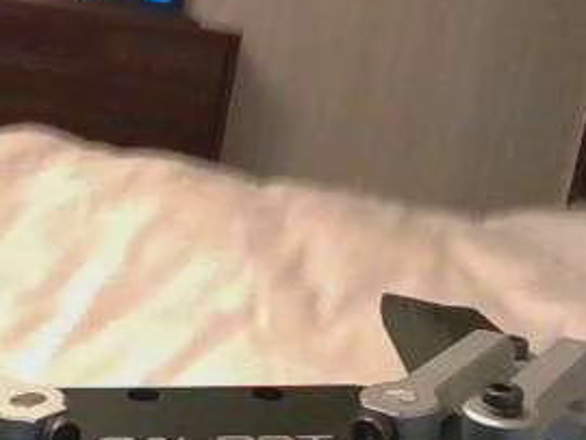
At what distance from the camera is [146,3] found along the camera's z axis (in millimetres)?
3473

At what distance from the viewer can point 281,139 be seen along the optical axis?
12.231 feet

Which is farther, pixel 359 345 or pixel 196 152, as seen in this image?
pixel 196 152

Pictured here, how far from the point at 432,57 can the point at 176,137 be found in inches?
48.83

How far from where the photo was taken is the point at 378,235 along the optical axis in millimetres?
1439

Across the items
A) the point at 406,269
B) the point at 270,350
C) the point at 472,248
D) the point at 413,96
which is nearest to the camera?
the point at 270,350

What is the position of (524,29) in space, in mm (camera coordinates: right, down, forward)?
(971, -820, 3781)

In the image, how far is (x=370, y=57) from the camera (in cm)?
370.7

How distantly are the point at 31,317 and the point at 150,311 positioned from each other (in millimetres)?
132

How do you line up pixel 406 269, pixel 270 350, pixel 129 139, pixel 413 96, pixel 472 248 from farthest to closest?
pixel 413 96 → pixel 129 139 → pixel 472 248 → pixel 406 269 → pixel 270 350

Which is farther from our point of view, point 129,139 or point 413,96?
point 413,96

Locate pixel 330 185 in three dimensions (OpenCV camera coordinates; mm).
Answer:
(156, -157, 3801)

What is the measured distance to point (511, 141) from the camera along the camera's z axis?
3.887m

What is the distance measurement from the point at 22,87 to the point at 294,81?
3.901 feet

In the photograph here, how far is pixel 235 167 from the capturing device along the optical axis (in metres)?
3.720

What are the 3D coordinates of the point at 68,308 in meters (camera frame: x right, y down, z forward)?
(-0.220, 0.088, 0.833)

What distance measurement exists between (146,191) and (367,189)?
8.315 feet

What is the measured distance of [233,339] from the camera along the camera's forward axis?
2.786ft

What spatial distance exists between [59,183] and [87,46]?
1.840 meters

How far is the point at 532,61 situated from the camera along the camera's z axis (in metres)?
3.820

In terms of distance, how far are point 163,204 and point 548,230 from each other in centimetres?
77.5

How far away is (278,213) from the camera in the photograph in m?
1.434

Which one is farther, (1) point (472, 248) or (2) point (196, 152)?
(2) point (196, 152)
